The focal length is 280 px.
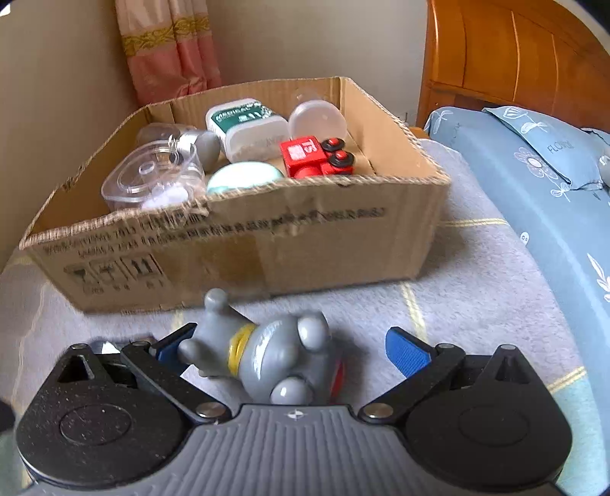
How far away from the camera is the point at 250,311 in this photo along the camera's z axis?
16.9 cm

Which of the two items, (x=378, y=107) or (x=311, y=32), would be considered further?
(x=311, y=32)

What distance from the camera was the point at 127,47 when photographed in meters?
0.45

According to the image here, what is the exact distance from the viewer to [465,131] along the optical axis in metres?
0.61

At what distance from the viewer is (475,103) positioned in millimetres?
709

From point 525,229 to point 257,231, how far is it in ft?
1.86

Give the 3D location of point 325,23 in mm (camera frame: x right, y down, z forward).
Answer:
(101, -798, 695)

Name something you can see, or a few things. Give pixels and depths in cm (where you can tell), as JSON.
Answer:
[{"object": "red toy train", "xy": [317, 156], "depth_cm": 19.3}, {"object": "yellow band", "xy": [239, 350]}, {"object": "cardboard box", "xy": [267, 244], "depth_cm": 13.6}]

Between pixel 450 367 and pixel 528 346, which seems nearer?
pixel 450 367

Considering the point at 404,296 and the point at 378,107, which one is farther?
the point at 378,107

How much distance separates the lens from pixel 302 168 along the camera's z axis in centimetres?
19.5

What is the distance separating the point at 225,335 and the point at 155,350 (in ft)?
0.09

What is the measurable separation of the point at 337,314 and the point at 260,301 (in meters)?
0.05

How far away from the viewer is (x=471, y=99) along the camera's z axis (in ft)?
2.29

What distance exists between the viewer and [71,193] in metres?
0.16

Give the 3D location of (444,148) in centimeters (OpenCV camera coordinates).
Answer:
(19.1, -14.5, 30.6)

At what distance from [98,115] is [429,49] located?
0.96 metres

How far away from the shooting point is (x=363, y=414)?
0.06 m
